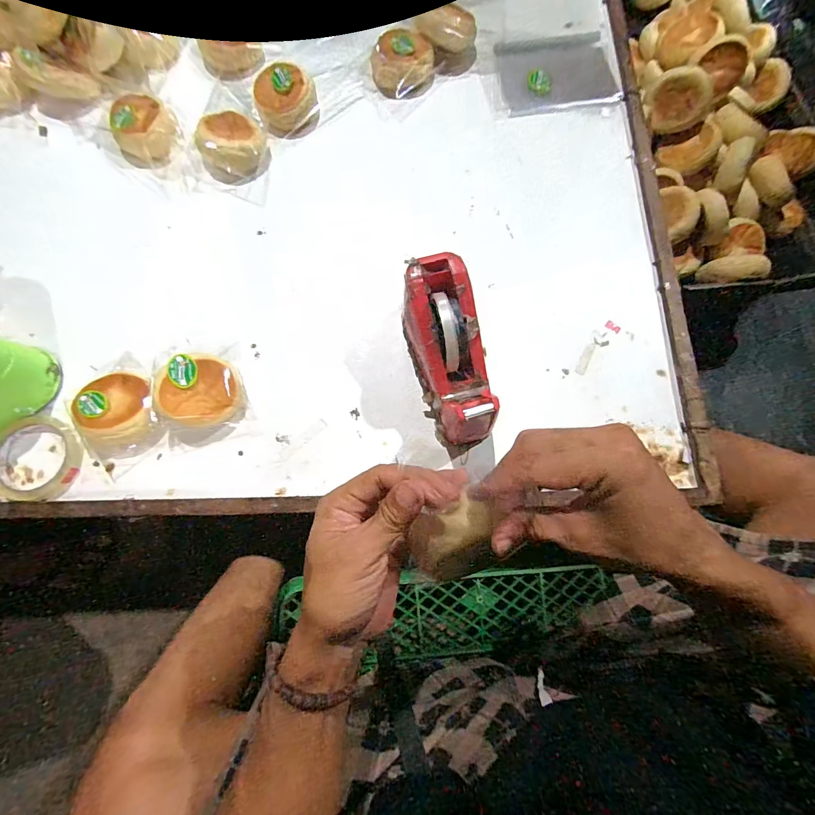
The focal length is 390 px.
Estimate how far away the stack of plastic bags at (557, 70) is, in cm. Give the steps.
Opposite edges: (497, 81), (610, 65)
Physical size ≈ 18.3 cm
Size in pixels = sqrt((610 - 497)^2 + (81 - 65)^2) = 114 px
Depth = focal length * physical size / size in pixels = 390 * 18.3 / 114 = 62.6 cm
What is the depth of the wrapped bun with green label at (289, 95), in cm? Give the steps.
Opposite edges: (285, 61), (285, 137)
Physical size ≈ 11.1 cm
Size in pixels = 137 - 61 = 76 px
Depth = focal length * physical size / size in pixels = 390 * 11.1 / 76 = 57.0 cm
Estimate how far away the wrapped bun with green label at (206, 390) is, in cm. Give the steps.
Opposite edges: (153, 390), (245, 390)
Physical size ≈ 11.2 cm
Size in pixels = 245 - 153 = 92 px
Depth = focal length * physical size / size in pixels = 390 * 11.2 / 92 = 47.5 cm
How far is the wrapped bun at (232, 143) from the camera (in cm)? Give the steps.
Opposite edges: (196, 147), (268, 147)
Physical size ≈ 10.2 cm
Size in pixels = 268 - 196 = 72 px
Depth = focal length * physical size / size in pixels = 390 * 10.2 / 72 = 55.2 cm
